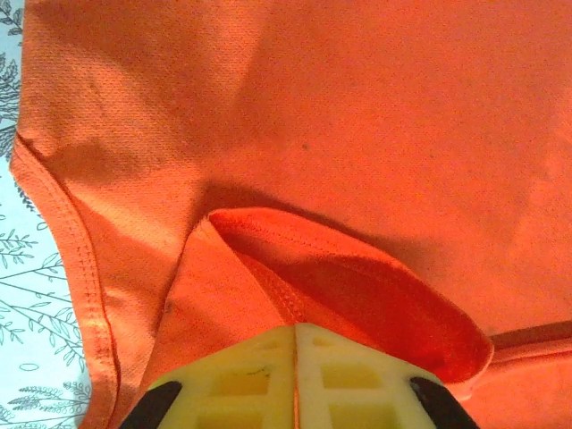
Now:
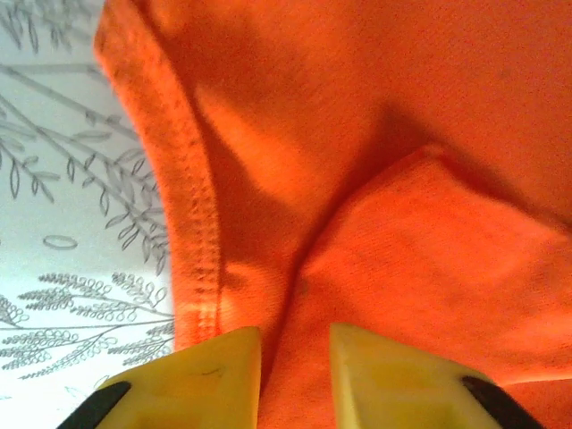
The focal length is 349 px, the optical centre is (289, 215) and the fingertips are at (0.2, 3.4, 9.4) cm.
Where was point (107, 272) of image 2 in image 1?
[59, 381]
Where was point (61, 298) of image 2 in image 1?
[33, 401]
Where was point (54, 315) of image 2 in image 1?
[29, 412]
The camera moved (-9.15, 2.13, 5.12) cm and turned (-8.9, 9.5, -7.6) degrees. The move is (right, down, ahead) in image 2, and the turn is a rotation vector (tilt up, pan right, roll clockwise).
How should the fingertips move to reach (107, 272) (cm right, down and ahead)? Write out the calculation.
In image 1: (59, 381)
Lens distortion: small
With the camera's turn undone = (59, 381) rotated by (8.9, -9.5, 7.6) degrees = (-37, 299)
Parallax in x = -37 - 107 = -144 px
Pixels from centre = -37 - 289 = -326 px
Depth = (focal length · move right - pixels from centre · move ahead) / parallax = (349 · (-9.15) - (-326) · 5.12) / (-144) = (-3193.35 - (-1669.12)) / (-144) = -1524.23 / (-144) = 10.6 cm
Right of the camera = (x - centre x) · depth / focal length = (107 - 289) · 10.6 / 349 = -5.5 cm
Down from the camera = (y - centre y) · depth / focal length = (272 - 215) · 10.6 / 349 = 1.7 cm
Offset = (right, down, depth) - fingertips = (-5.5, 1.7, 10.6) - (0.2, 3.4, 9.4) = (-5.7, -1.7, 1.2) cm
Between the fingers? no
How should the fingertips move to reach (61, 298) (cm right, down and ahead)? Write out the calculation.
In image 1: (33, 401)
Lens distortion: small
With the camera's turn undone = (33, 401) rotated by (8.9, -9.5, 7.6) degrees = (-69, 317)
Parallax in x = -69 - 61 = -130 px
Pixels from centre = -69 - 289 = -358 px
Depth = (focal length · move right - pixels from centre · move ahead) / parallax = (349 · (-9.15) - (-358) · 5.12) / (-130) = (-3193.35 - (-1832.96)) / (-130) = -1360.39 / (-130) = 10.5 cm
Right of the camera = (x - centre x) · depth / focal length = (61 - 289) · 10.5 / 349 = -6.9 cm
Down from the camera = (y - centre y) · depth / focal length = (298 - 215) · 10.5 / 349 = 2.5 cm
Offset = (right, down, depth) - fingertips = (-6.9, 2.5, 10.5) - (0.2, 3.4, 9.4) = (-7.1, -0.9, 1.1) cm
Between the fingers? no
